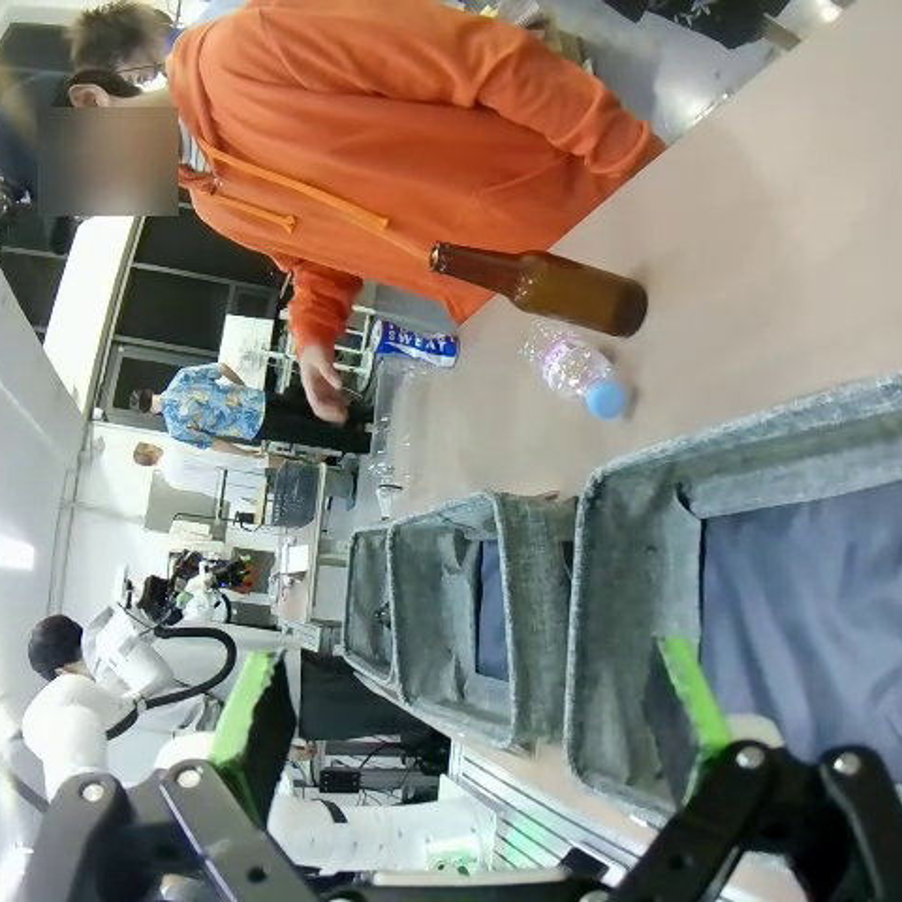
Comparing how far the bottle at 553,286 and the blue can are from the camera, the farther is the blue can.
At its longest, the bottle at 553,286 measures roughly 193 mm.
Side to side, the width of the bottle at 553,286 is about 49 mm.
